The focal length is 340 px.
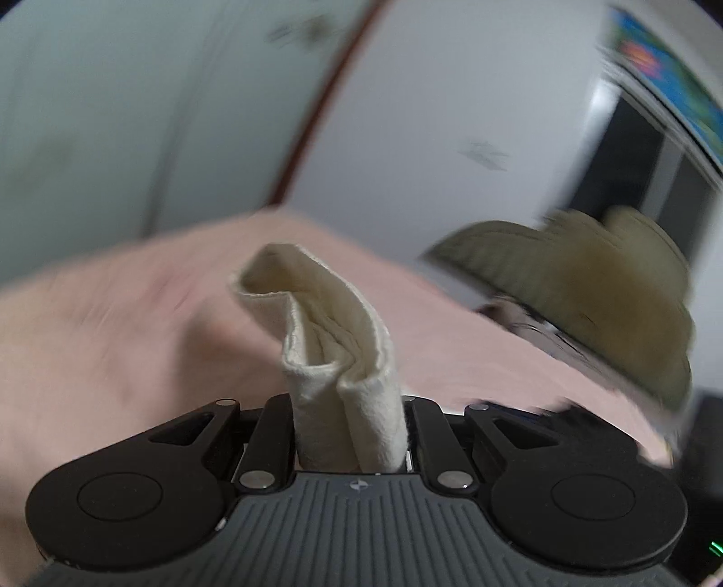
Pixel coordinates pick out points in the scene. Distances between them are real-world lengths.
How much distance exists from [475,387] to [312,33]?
1.293 meters

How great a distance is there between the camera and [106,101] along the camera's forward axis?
1.359 ft

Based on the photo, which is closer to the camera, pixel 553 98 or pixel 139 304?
pixel 139 304

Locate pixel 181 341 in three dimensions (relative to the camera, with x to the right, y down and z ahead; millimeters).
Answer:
(-144, 29, 248)

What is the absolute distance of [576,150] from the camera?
1272 millimetres

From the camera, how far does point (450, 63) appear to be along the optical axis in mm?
1244

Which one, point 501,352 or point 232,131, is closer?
point 501,352

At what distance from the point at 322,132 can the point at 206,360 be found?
1475mm

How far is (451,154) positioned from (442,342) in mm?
1144

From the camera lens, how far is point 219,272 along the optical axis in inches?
14.85

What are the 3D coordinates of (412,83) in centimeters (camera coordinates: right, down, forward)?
(25.6, -103.6, 130.9)

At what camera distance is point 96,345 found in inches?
7.32

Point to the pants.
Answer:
[334, 342]

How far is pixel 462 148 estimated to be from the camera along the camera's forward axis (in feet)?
4.505

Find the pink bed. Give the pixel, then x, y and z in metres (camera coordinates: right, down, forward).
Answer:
(113, 342), at (-0.179, 0.027, 0.199)

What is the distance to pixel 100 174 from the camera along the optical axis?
0.514 metres

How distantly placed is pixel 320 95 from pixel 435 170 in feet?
2.116

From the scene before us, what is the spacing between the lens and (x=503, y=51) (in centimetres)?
116.9

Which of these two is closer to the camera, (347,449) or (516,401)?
(347,449)
